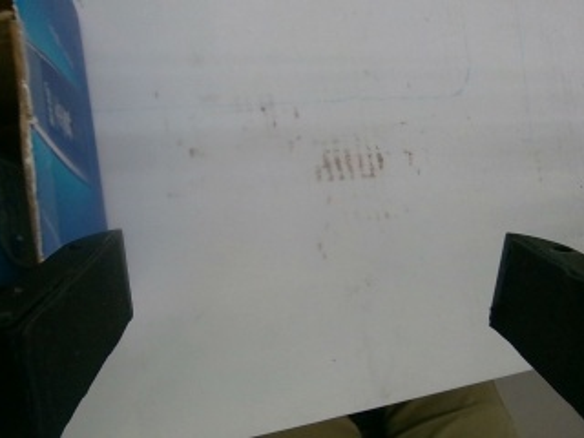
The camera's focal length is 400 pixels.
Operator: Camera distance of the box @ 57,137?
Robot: around 20.1 cm
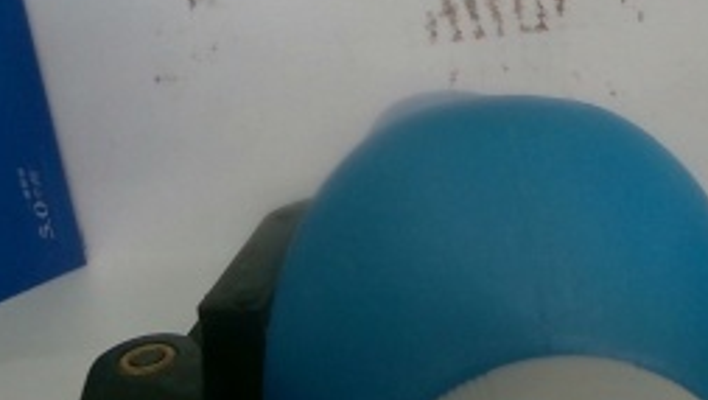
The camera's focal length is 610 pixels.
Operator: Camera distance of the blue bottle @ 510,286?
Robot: around 6.7 cm
